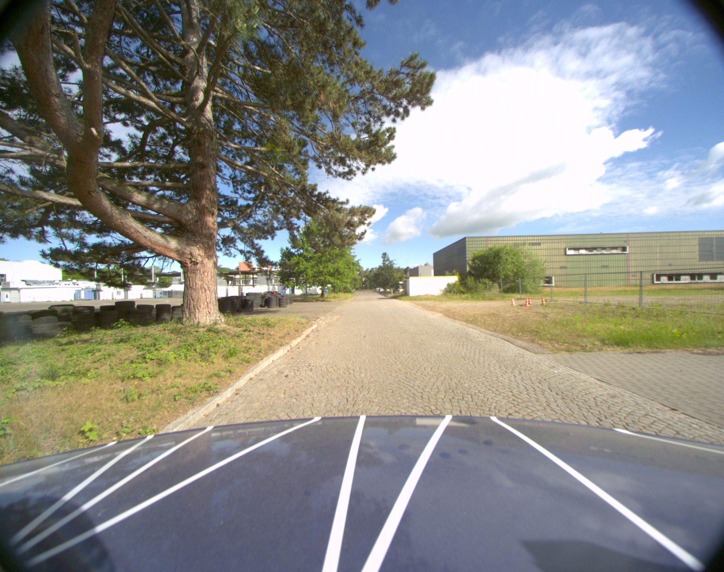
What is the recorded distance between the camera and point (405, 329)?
32.2ft

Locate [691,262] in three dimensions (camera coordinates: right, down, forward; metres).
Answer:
(59.27, -4.73, 45.97)

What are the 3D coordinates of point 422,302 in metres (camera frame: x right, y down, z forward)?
(5.64, 1.31, 24.33)

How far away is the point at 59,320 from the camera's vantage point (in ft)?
29.9

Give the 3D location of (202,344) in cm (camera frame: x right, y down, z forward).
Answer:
(-411, 141, 648)

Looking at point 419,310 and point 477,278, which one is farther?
point 477,278

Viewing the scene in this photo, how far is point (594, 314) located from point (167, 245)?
56.7 feet

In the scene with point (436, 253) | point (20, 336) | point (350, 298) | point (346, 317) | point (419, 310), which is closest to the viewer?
point (20, 336)

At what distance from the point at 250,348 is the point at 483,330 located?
25.0 ft

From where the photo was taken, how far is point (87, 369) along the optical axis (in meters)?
4.78

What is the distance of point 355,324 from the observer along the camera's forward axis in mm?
11603

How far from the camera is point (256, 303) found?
817 inches

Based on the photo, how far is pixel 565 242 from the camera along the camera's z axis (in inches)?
1814

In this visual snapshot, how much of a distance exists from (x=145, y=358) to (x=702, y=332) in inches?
534

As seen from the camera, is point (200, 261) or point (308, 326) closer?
point (200, 261)

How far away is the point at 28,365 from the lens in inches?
200

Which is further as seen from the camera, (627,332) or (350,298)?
(350,298)

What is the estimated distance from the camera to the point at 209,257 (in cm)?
785

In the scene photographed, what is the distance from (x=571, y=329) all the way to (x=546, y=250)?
4627 cm

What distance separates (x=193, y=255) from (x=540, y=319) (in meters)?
13.7

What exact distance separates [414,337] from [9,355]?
10.1 metres

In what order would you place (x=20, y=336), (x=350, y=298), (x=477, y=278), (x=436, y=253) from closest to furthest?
(x=20, y=336), (x=477, y=278), (x=350, y=298), (x=436, y=253)

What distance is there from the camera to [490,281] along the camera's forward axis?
1211 inches
